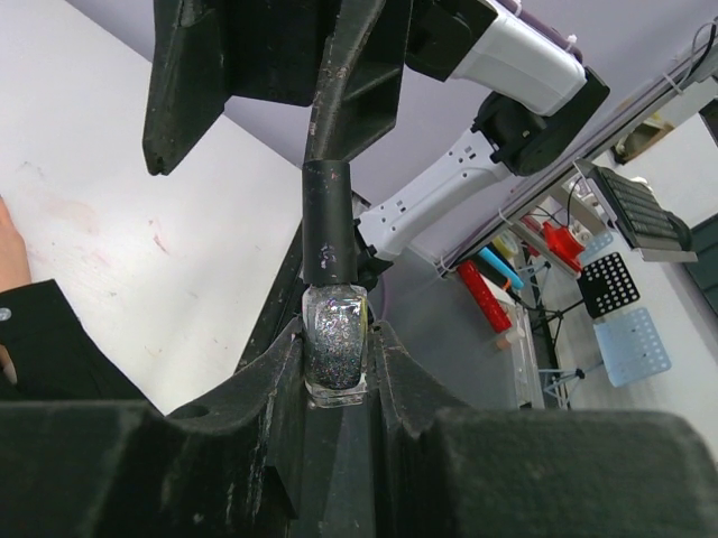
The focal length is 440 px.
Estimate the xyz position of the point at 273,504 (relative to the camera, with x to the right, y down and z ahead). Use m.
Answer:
(-0.016, 0.042, 0.079)

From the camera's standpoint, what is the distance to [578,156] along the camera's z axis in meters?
0.76

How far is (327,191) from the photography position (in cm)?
13.2

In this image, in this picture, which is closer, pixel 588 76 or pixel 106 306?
pixel 588 76

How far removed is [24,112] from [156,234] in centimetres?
22.1

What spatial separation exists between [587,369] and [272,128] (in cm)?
251.3

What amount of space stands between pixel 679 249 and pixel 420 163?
0.53 meters

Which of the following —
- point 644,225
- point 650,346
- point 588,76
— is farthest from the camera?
point 650,346

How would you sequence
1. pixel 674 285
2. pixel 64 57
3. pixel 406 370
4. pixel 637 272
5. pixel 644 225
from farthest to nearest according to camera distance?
1. pixel 637 272
2. pixel 674 285
3. pixel 644 225
4. pixel 64 57
5. pixel 406 370

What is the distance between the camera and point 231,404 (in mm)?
78

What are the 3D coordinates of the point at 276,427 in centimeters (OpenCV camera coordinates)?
(-1.5, 2.8, 7.9)

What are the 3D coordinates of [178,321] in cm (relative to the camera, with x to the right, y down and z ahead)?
(-21.7, 5.6, 52.0)

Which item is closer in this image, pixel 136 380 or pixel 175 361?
pixel 136 380

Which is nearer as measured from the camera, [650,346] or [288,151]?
[288,151]

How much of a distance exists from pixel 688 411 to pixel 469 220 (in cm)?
194.4

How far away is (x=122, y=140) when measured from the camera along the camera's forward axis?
621 mm

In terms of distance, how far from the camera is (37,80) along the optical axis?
0.59 metres

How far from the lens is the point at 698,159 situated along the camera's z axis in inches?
108.89

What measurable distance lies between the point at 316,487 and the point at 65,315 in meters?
0.32

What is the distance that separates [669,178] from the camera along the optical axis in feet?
9.47

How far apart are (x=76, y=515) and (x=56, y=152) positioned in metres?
0.65

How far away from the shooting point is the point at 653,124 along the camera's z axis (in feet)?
10.50

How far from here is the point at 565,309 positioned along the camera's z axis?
9.695 feet
